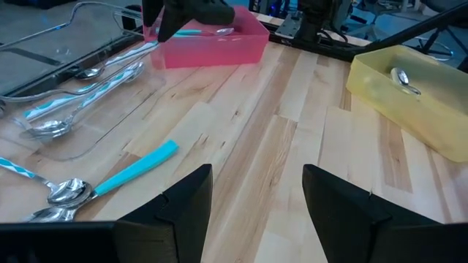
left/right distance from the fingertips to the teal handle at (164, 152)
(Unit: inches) Maybe 4.2 inches left.
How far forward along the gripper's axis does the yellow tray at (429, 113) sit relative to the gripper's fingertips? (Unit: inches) About 10.7 inches along the axis.
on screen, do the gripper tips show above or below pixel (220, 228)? The gripper tips appear above pixel (220, 228) in the camera image.
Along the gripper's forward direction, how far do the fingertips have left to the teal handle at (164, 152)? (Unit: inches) Estimated 7.5 inches.
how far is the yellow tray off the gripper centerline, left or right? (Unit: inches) 11.8 inches right, more or less.
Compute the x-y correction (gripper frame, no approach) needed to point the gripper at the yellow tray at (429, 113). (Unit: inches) You'd move 11.8 inches right and 1.7 inches down.
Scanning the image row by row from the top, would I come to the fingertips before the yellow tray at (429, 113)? No.
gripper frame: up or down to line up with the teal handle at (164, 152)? Move down.
